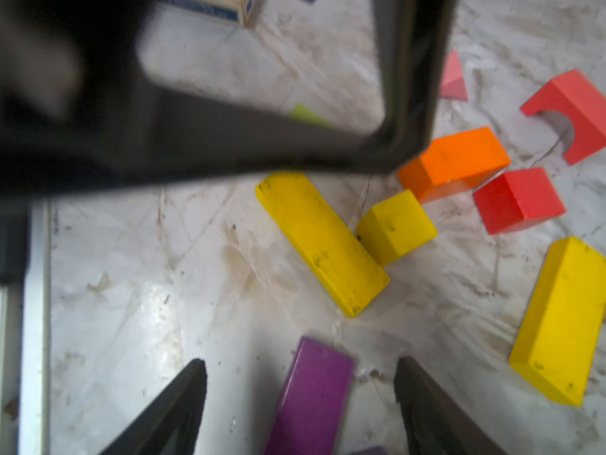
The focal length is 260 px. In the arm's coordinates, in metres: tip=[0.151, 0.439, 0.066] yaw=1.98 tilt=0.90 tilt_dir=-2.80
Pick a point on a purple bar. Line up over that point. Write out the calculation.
Purple bar: at (310, 397)
Where the gripper would land: (298, 367)
Gap right in the image ≈ 0.006 m
Gap up in the image ≈ -0.012 m
Image right, in the arm's axes = (cos(yaw), sin(yaw)) = (cos(1.98), sin(1.98)) = (-0.398, 0.917)
Image up, in the arm's axes = (-sin(yaw), cos(yaw)) = (-0.917, -0.398)
Move = gap right × image right + gap up × image up = 0.006 × (-0.398, 0.917) + (-0.012) × (-0.917, -0.398) = (0.009, 0.010) m
New position = tip + move = (0.151, 0.439) + (0.009, 0.010) = (0.160, 0.449) m
Length of the move = √(0.009² + 0.010²) = 0.013 m
Already lined up (within 0.02 m)? 0.013 < 0.02, so yes
